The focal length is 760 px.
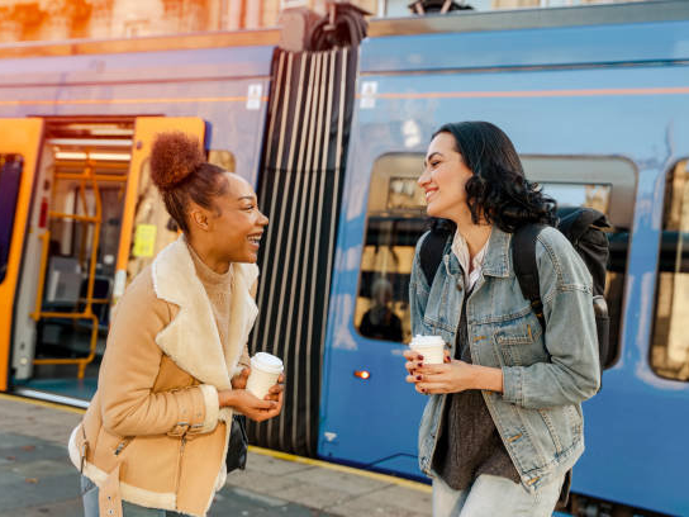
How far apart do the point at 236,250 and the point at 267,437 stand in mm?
3289

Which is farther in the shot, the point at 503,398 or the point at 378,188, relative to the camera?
the point at 378,188

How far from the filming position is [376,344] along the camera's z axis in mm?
4811

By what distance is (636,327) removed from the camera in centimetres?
413

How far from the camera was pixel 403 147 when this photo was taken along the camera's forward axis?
4.94m

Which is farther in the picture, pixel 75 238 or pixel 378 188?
pixel 75 238

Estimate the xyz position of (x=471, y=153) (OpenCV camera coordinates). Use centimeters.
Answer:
(36, -30, 215)

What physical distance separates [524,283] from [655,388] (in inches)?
95.6

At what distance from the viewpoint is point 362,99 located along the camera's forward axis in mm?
5128

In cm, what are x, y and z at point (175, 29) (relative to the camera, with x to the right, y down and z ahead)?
(-383, -518, 1723)

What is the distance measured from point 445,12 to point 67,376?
5290mm

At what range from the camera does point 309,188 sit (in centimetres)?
522

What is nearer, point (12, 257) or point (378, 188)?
point (378, 188)

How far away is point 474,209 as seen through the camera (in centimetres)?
213

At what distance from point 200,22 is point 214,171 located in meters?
15.5

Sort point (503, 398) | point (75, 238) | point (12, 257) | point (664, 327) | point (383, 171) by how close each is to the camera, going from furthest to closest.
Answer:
point (75, 238) → point (12, 257) → point (383, 171) → point (664, 327) → point (503, 398)

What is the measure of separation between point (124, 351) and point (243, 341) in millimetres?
414

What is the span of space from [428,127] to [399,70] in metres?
0.46

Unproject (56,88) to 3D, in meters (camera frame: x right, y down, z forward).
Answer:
(-2.50, -1.48, 6.62)

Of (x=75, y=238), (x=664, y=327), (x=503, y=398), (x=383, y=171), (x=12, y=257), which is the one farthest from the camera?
(x=75, y=238)

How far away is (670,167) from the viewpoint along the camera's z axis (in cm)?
418

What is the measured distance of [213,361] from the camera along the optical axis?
6.58ft

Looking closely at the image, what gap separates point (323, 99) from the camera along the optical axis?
529 cm
